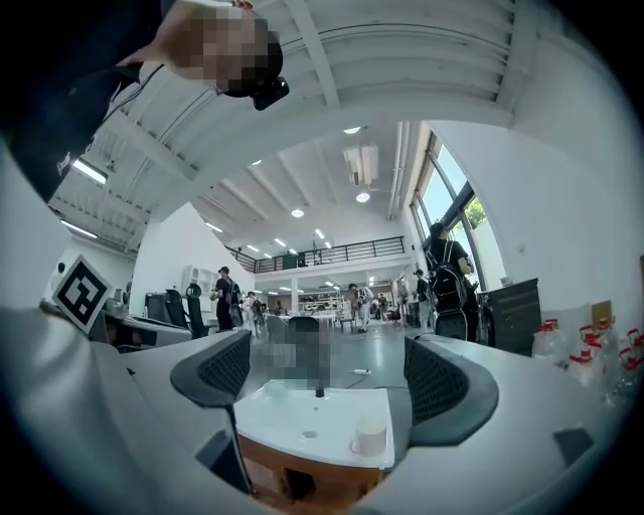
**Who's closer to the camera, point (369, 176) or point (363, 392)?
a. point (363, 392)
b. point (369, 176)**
a

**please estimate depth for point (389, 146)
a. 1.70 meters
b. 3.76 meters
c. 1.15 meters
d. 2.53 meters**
b

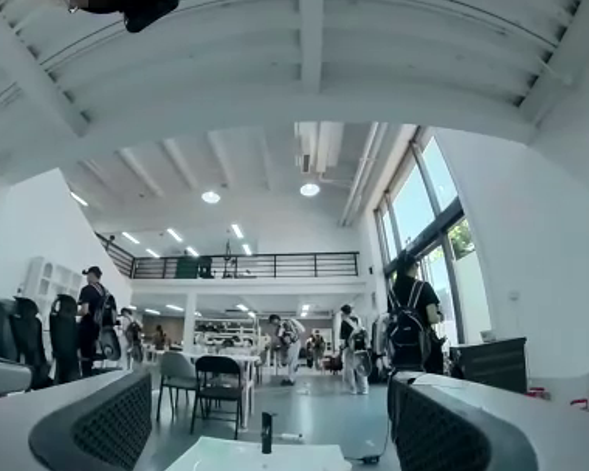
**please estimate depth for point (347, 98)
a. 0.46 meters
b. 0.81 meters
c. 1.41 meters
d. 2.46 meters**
c

